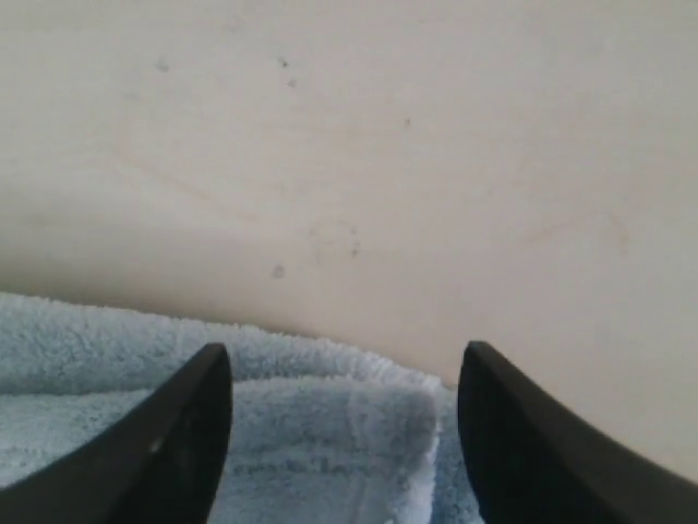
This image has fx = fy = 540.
Checking: how far is the spot at 626,316 from my camera right now in centimetres? Format: JSON
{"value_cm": 14.0}
Is the spot at 563,439 or is the spot at 454,307 the farther one from the camera? Format: JSON
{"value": "spot at 454,307"}
Tell me how far it is between the spot at 670,311 and the spot at 454,307. In centimetres, please. Format: JSON
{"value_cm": 5.3}
